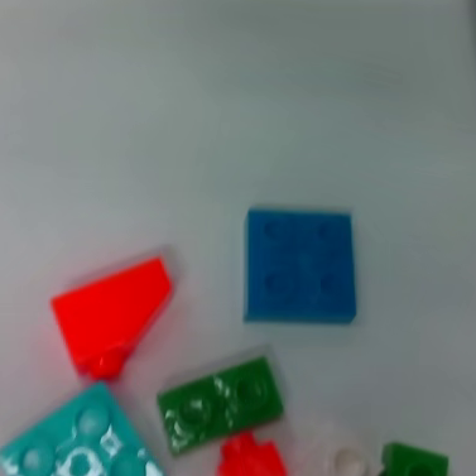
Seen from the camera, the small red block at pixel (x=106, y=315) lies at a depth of twenty centimetres.
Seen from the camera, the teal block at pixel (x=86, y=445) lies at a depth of nineteen centimetres.
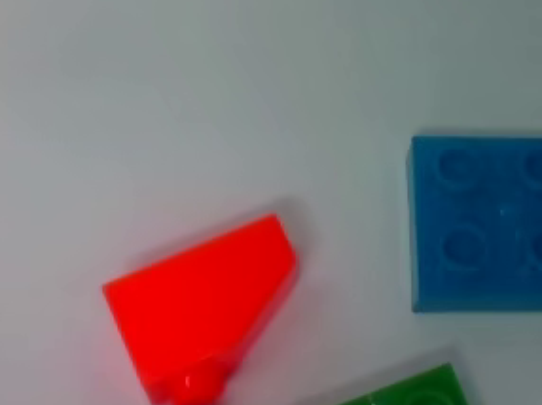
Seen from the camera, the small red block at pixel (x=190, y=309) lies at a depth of nineteen centimetres.
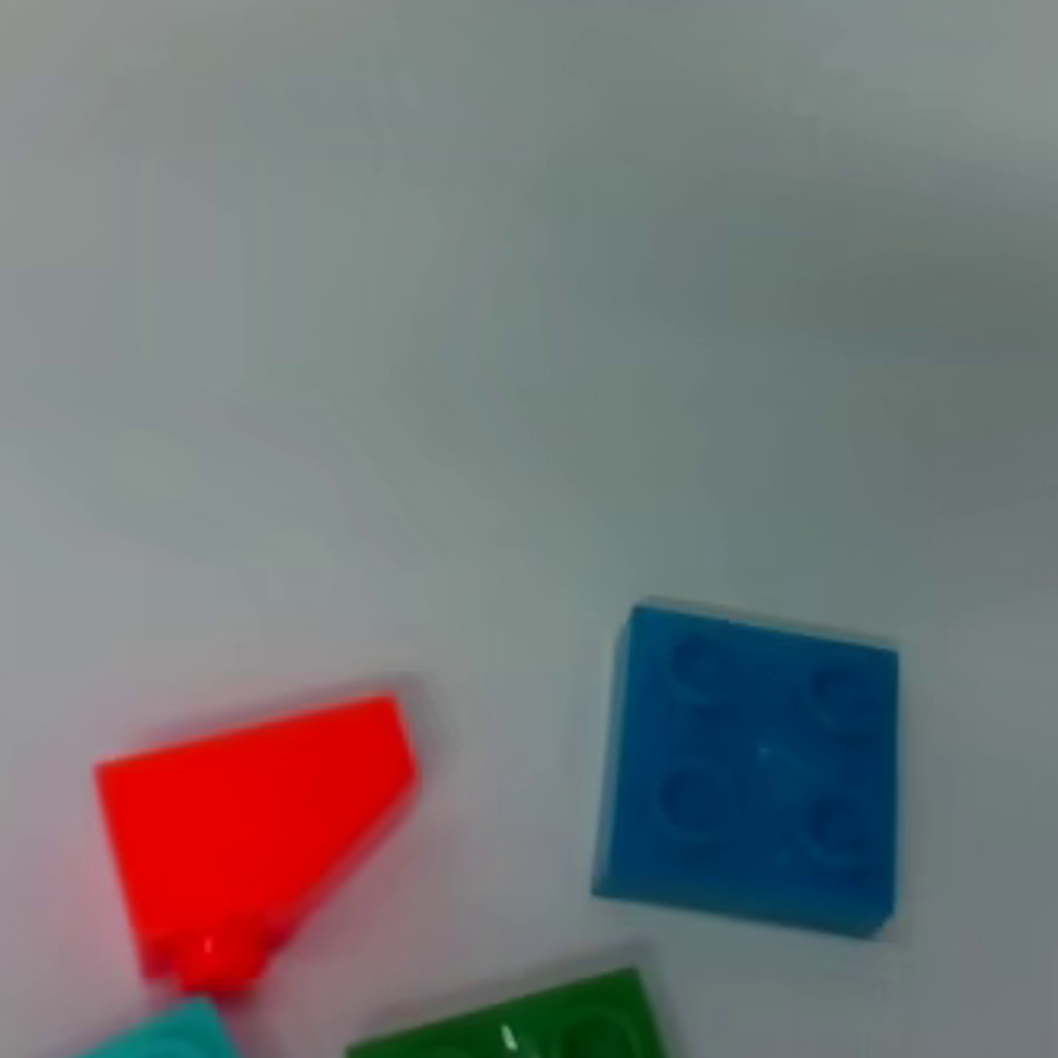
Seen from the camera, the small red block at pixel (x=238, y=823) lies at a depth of nineteen centimetres.
